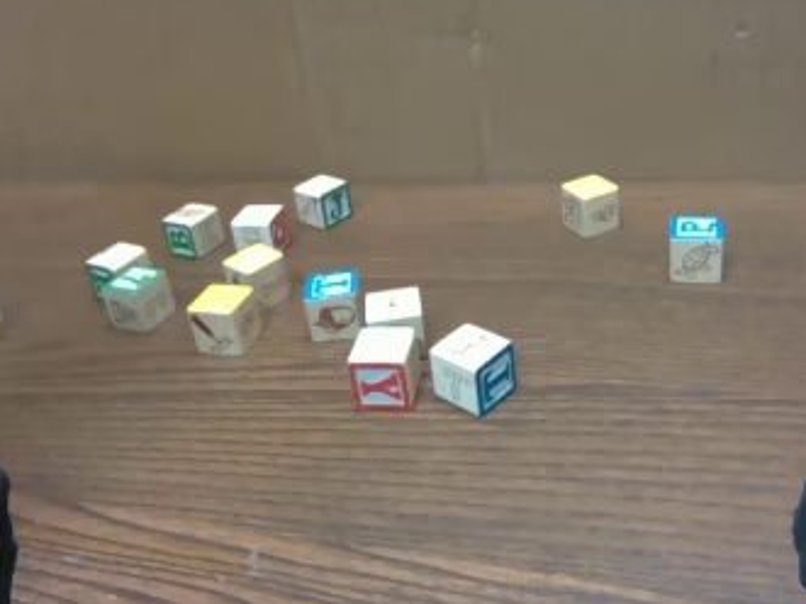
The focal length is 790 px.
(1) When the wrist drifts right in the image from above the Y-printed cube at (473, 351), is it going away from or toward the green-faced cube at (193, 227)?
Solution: away from
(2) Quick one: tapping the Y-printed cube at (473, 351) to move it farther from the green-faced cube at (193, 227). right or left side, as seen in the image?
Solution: left
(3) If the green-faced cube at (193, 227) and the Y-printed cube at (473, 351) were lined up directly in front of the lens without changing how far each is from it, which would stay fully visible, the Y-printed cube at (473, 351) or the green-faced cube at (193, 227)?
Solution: the Y-printed cube
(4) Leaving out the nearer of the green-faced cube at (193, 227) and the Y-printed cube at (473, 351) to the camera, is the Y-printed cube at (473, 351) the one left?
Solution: no
